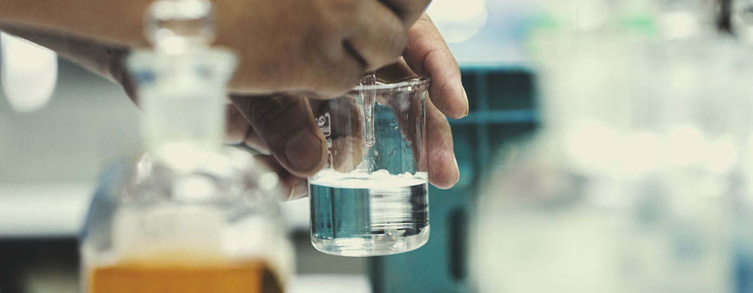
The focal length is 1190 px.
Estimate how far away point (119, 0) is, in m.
0.409
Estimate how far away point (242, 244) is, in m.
0.318
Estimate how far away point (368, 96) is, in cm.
47.9
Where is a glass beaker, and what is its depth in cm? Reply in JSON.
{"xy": [372, 171], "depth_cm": 47.3}
